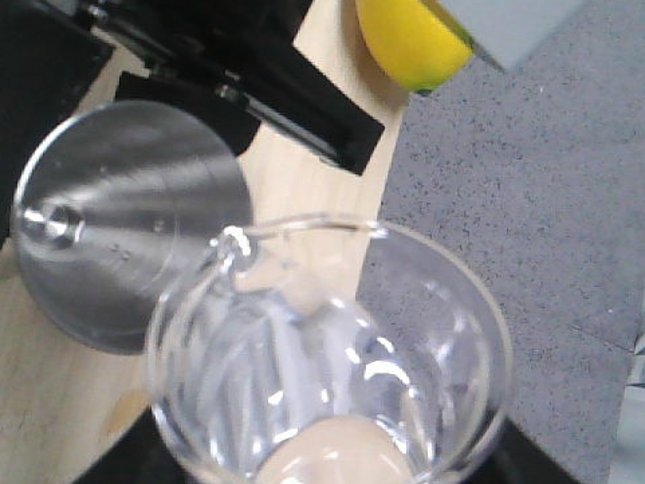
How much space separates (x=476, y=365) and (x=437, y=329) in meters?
0.01

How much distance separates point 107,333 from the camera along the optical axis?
0.13 m

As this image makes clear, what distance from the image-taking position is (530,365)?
1.577 feet

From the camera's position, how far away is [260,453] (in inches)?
4.52

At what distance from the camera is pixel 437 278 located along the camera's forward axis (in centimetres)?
17.6

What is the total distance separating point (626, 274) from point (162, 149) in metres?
0.52

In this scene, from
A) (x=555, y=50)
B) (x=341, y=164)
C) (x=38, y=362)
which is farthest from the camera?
(x=555, y=50)

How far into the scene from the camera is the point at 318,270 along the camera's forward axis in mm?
134

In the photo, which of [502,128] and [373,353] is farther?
[502,128]

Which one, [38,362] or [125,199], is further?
[38,362]

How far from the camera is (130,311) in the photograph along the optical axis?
5.24 inches

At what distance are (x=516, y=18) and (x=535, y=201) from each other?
0.37 m

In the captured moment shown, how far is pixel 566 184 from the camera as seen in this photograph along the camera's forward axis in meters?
0.50

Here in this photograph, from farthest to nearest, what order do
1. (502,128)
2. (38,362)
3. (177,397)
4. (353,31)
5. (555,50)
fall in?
(555,50), (502,128), (353,31), (38,362), (177,397)

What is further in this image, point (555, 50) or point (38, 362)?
point (555, 50)

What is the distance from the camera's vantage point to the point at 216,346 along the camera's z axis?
4.29 inches

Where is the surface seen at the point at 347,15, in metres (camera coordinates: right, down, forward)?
(0.013, -0.118, 0.346)

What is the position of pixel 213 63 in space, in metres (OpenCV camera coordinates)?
(-0.026, -0.043, 0.161)

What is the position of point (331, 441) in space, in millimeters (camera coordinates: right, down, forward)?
(2, 40, 129)

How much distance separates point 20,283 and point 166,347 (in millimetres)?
180

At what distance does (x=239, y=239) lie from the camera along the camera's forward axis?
11.9cm

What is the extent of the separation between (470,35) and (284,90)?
0.228 ft

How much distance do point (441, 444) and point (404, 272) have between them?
7.7cm
